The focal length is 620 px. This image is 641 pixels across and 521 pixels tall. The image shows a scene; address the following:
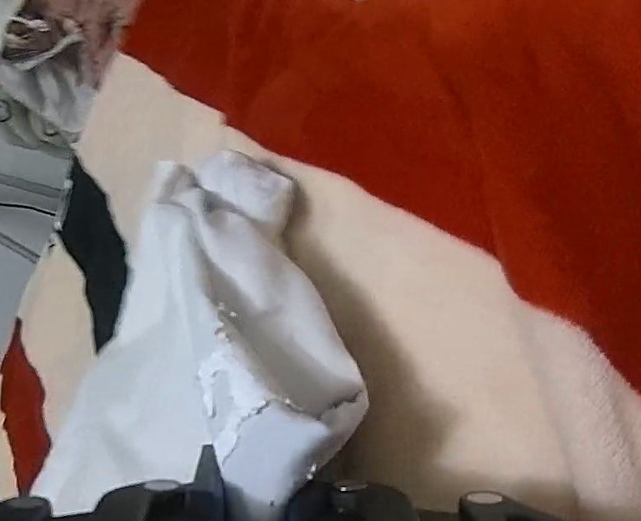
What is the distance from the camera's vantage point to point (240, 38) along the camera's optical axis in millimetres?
355

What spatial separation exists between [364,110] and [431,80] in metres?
0.04

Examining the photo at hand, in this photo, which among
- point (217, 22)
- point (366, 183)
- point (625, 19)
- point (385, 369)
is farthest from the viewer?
point (217, 22)

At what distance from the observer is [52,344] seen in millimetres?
527

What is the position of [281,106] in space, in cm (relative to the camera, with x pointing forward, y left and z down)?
(28.7, 1.7, -7.3)

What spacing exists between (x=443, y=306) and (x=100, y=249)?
0.39 m

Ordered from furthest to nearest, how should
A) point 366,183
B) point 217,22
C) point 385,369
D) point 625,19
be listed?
point 217,22 → point 366,183 → point 385,369 → point 625,19

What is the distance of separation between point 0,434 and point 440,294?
60.1 centimetres

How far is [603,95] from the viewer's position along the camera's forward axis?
139mm

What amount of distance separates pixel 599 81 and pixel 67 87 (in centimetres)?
118.0

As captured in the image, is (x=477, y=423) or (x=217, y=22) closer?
(x=477, y=423)

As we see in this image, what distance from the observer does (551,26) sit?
0.16 m

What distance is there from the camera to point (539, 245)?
145 millimetres

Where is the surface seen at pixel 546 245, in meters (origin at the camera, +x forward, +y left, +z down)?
(0.144, -0.055, -0.004)

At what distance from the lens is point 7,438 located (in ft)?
1.87

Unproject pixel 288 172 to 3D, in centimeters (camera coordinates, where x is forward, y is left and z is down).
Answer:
(26.1, 1.3, -3.7)

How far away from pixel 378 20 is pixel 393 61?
1.39 inches

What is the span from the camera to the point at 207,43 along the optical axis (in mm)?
413

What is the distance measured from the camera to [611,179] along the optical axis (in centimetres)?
13.1

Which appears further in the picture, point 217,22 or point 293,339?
point 217,22

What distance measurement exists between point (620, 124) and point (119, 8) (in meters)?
1.02

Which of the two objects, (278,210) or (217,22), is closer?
(278,210)

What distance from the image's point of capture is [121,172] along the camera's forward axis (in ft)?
1.58
